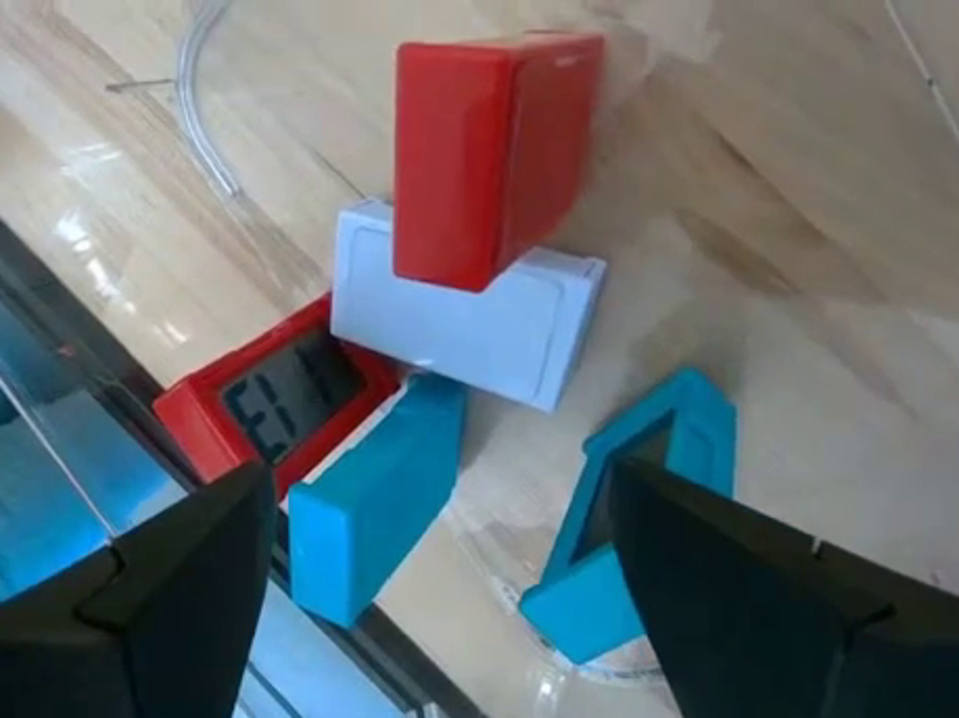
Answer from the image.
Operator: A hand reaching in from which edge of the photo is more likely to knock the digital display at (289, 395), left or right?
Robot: left
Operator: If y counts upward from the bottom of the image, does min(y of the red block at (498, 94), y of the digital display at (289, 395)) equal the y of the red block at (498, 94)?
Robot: no
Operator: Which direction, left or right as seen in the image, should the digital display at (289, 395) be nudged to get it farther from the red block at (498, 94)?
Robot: left
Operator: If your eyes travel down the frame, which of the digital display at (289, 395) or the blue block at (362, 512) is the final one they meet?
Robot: the blue block
